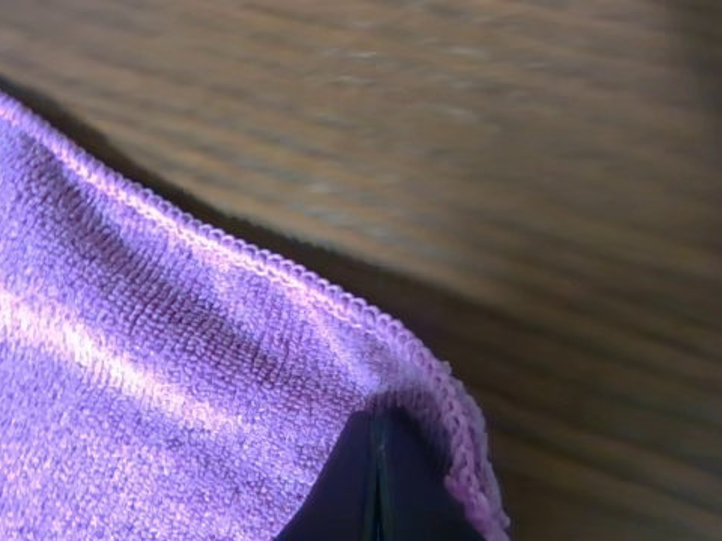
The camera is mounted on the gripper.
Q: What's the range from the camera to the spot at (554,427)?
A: 9.2 centimeters
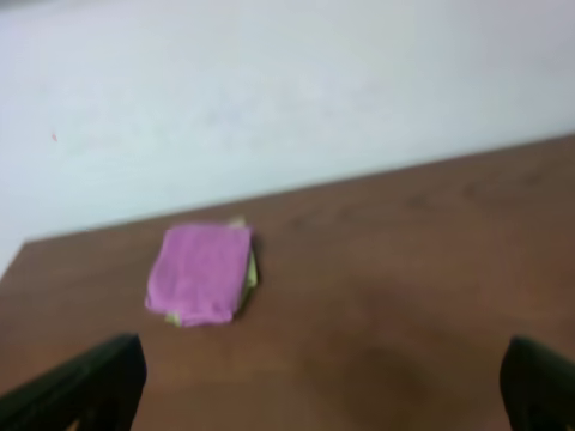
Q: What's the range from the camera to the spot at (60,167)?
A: 71.6 centimeters
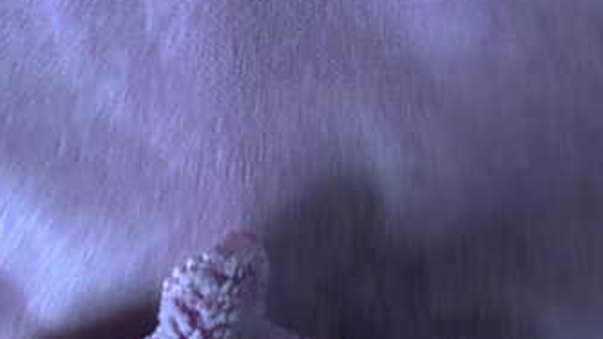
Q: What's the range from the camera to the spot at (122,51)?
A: 12.8 centimeters
